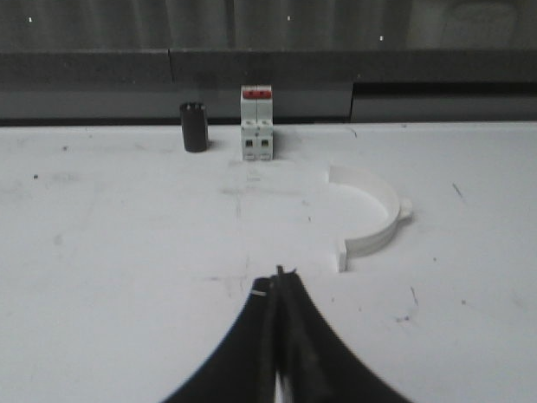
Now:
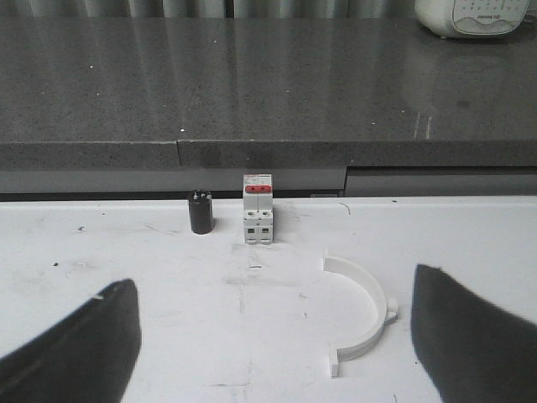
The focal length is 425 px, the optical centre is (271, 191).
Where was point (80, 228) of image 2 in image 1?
[65, 147]
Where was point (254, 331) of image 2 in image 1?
[252, 232]
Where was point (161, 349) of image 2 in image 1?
[148, 248]
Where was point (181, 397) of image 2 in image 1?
[169, 289]
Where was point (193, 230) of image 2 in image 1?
[186, 148]
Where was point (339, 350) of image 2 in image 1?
[347, 241]
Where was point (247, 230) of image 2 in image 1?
[245, 144]
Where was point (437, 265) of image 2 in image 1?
[451, 178]
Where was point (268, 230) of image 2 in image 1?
[268, 144]
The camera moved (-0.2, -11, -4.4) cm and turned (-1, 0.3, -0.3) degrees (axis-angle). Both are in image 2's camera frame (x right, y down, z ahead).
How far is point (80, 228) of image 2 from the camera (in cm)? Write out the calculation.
Same point in image 1: (65, 147)
Lens distortion: small
Corrected for the turn = (65, 147) rotated by (1, -0.3, 0.3) degrees = (62, 138)
Shift in y = 138 - 228 = -90 px
Pixels from centre = 138 - 191 = -53 px
Depth = (focal length · move down - pixels from centre · move ahead) / shift = (425 · (-11) - (-53) · (-4.4)) / (-90) = (-4675 - 233.2) / (-90) = -4908.2 / (-90) = 54.5 cm
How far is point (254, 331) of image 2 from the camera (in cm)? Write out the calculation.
Same point in image 1: (252, 232)
Lens distortion: small
Corrected for the turn = (252, 232) rotated by (1, -0.3, 0.3) degrees = (250, 224)
Shift in y = 224 - 331 = -107 px
Pixels from centre = 224 - 191 = 33 px
Depth = (focal length · move down - pixels from centre · move ahead) / shift = (425 · (-11) - 33 · (-4.4)) / (-107) = (-4675 - (-145.2)) / (-107) = -4529.8 / (-107) = 42.3 cm
